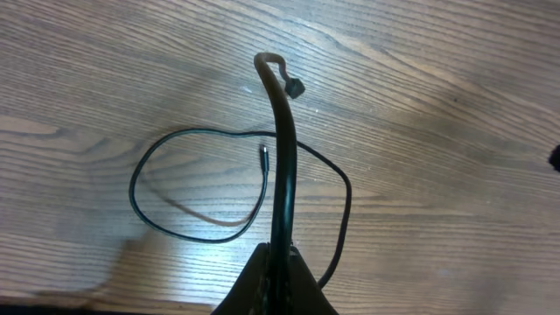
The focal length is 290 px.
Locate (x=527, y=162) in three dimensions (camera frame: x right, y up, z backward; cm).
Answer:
(34.1, -0.6, -39.0)

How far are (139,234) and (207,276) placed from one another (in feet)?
0.308

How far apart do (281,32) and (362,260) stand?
0.300 metres

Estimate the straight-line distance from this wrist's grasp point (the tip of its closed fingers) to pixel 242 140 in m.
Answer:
0.222

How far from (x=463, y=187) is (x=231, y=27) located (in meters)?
0.354

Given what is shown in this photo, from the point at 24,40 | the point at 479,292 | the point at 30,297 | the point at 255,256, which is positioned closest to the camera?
the point at 255,256

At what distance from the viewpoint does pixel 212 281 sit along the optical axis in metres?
0.345

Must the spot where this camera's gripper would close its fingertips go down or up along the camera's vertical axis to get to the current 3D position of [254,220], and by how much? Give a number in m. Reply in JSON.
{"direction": "down", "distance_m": 0.040}

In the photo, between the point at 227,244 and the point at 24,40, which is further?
the point at 227,244

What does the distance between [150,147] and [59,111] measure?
0.285ft

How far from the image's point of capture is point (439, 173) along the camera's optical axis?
367 mm

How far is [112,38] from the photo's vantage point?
25.9 cm

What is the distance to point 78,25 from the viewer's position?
9.89 inches

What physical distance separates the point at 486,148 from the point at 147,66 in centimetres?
41.8

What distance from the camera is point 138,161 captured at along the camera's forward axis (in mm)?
292

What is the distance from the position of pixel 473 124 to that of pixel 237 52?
0.997 feet

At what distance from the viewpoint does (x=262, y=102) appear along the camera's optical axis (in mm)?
300

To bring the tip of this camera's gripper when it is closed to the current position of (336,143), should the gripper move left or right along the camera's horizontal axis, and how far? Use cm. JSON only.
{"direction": "right", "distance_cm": 6.5}

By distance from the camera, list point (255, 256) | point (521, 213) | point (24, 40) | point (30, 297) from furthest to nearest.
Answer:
point (521, 213), point (30, 297), point (24, 40), point (255, 256)

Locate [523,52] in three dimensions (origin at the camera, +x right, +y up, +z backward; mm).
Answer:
(297, 129, -344)

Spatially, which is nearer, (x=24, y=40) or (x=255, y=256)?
(x=255, y=256)

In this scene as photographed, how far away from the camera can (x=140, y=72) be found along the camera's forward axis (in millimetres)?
270

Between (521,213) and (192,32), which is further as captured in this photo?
(521,213)

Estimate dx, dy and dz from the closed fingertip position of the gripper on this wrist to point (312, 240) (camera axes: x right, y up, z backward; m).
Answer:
(0.041, -0.069, -0.262)

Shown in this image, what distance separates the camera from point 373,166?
13.62 inches

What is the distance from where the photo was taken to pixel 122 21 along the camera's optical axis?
0.257m

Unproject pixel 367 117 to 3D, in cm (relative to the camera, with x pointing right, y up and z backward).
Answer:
(9.9, 4.7, -32.8)
